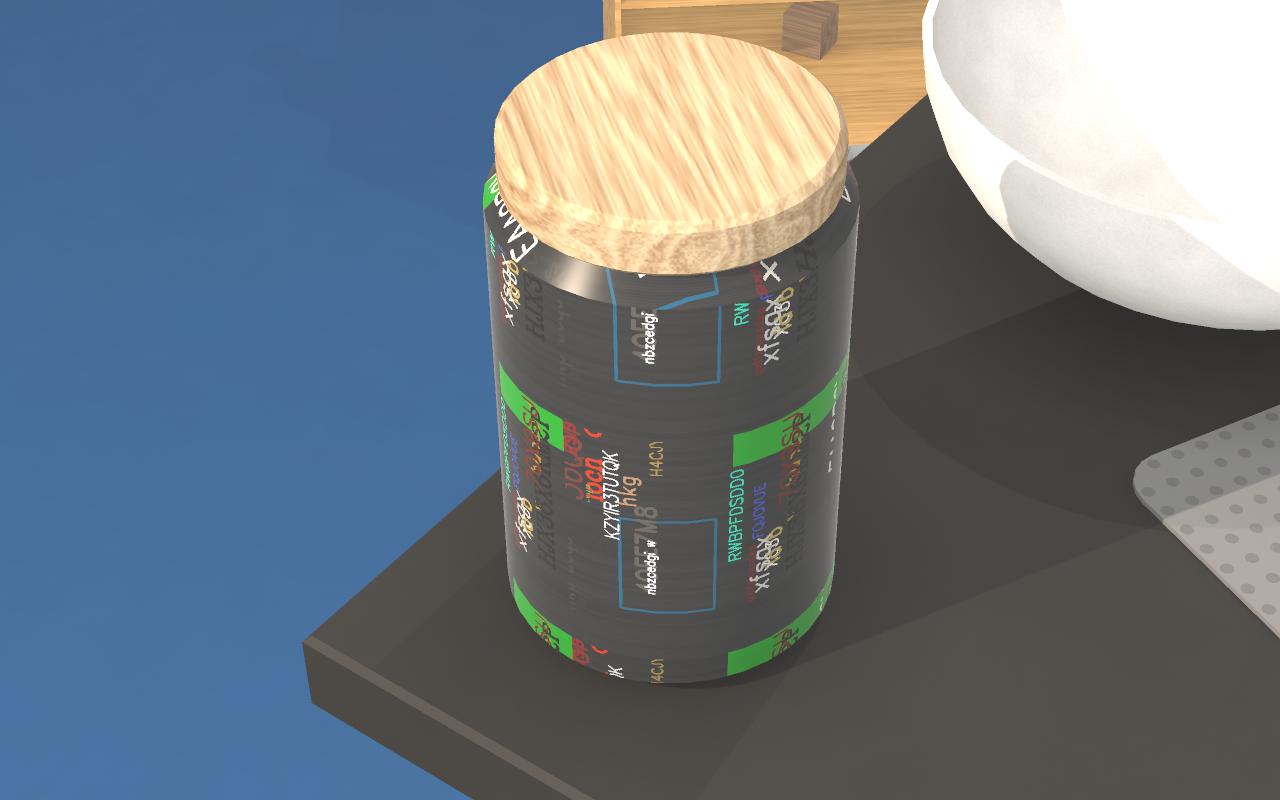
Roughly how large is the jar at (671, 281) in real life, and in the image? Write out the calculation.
Physical size ≈ 16.3 cm
Opposite edges: (671, 32), (671, 682)
Size in the image = 682 - 32 = 650 px
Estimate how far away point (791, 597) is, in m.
0.554
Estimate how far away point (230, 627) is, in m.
1.701
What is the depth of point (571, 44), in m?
2.346
